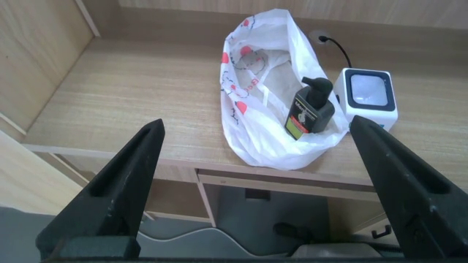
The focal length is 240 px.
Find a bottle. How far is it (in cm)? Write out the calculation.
Pixel: (312, 109)
Opposite edges: (293, 103), (331, 116)
Apparent span = sqrt((331 - 293)**2 + (116 - 103)**2) = 40 px
Real span ~ 6.4 cm
Depth = focal length * real span / apparent span = 240 * 6.4 / 40 = 38.4 cm
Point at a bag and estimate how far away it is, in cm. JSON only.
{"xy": [268, 59], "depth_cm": 55.4}
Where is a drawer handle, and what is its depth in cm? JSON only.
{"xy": [376, 236], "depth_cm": 81.4}
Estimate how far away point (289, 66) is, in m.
0.546
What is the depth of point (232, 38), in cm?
49.5
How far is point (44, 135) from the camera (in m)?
0.441
